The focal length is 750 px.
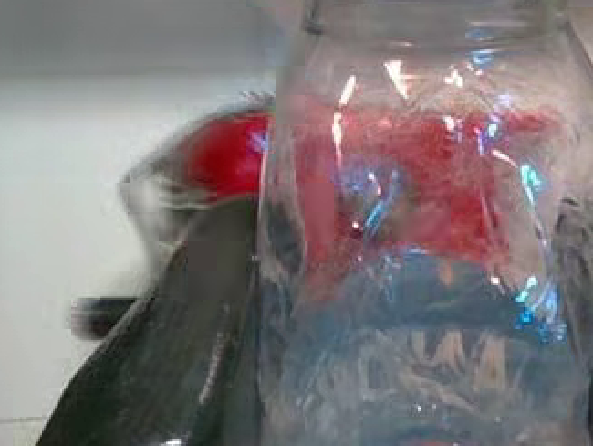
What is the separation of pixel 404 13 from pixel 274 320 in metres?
0.034

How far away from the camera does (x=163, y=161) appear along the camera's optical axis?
510 millimetres

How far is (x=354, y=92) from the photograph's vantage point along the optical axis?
0.073 metres

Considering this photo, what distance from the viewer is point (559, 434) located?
0.076 metres

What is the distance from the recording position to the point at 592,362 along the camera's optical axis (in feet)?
0.251

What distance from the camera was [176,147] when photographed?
0.503 metres

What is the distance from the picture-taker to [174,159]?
19.42 inches

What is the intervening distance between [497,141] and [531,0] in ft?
0.045

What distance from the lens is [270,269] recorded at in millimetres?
79

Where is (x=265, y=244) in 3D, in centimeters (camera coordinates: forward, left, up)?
(8.0, 0.3, -0.2)

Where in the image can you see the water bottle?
(429, 244)

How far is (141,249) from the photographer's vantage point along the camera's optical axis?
0.655 m

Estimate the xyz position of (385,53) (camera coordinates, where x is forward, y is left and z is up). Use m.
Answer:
(0.070, -0.009, 0.016)
